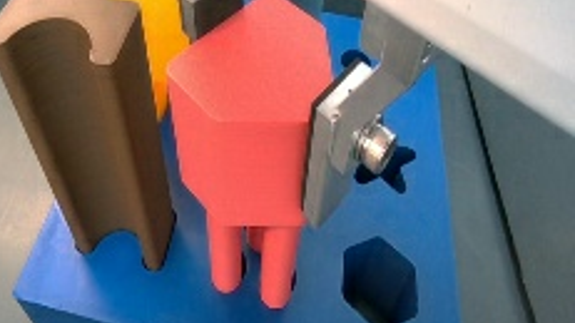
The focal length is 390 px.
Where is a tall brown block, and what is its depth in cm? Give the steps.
Location: (73, 65)
Endpoints: (28, 136), (155, 114)
Size in pixels = √((155 - 28)² + (136 - 114)²) = 129 px
True size ≈ 5.2 cm
Distance = focal length · true size / size in pixels = 390 · 5.2 / 129 = 15.7 cm
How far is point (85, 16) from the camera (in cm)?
13.8
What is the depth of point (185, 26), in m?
0.137
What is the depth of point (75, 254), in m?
0.211
